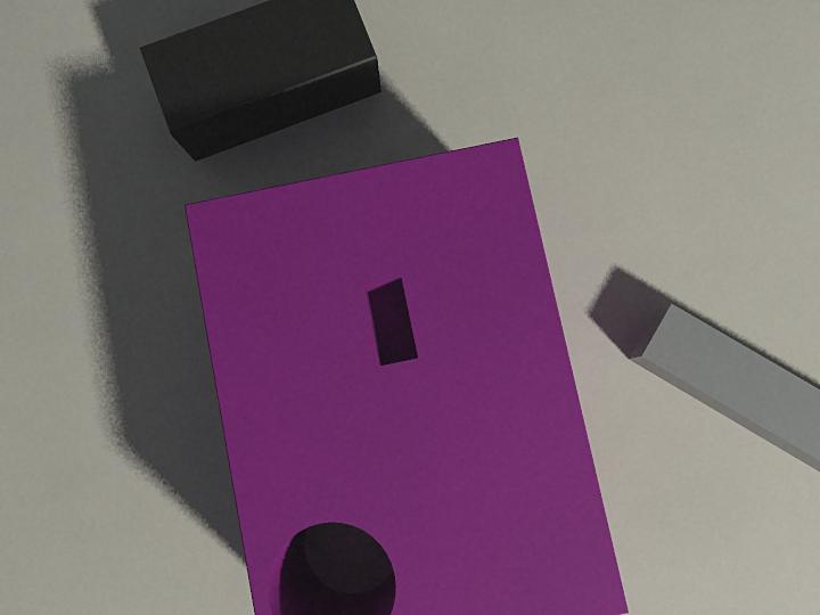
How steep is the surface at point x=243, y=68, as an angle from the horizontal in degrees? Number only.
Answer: 0
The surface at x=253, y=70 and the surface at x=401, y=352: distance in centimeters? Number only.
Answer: 12.8
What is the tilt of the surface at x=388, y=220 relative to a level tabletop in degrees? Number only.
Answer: 0
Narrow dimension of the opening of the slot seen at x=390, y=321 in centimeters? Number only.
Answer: 1.2
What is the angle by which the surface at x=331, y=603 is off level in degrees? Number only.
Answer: 90
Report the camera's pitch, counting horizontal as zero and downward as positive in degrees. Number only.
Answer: 83
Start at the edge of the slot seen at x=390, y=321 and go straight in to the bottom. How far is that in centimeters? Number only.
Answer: 1.7
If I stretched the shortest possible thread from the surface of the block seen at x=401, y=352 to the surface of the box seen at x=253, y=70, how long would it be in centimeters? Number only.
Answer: 4.3
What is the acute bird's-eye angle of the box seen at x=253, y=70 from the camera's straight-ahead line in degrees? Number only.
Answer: 73
